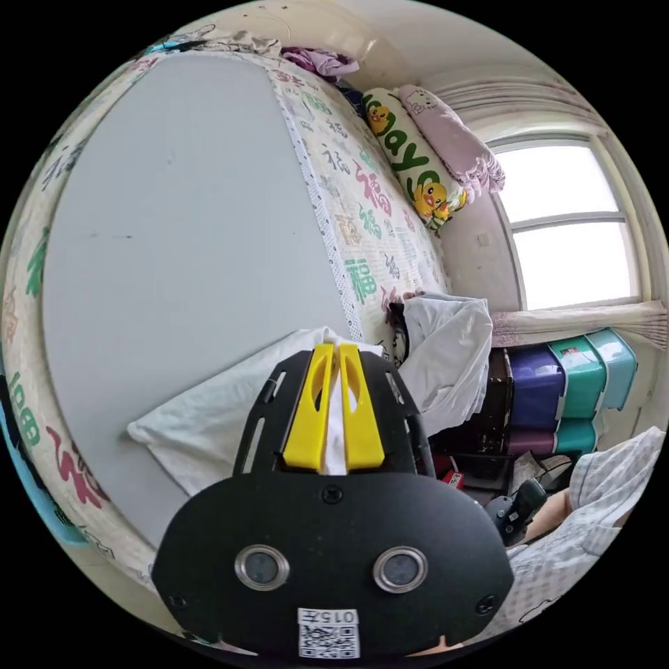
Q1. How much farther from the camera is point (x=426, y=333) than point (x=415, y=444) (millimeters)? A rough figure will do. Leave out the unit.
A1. 375

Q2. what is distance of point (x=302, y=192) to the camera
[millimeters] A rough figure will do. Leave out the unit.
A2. 306

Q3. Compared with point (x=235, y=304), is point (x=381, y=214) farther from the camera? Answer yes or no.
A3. Yes

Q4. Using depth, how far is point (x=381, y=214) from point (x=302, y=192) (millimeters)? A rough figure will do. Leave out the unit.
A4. 338

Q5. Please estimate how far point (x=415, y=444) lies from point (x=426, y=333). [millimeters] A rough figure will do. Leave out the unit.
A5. 422

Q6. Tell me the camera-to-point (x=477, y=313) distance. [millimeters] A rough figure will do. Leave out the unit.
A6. 419

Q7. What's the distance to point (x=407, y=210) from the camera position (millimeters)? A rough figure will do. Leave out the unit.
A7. 776

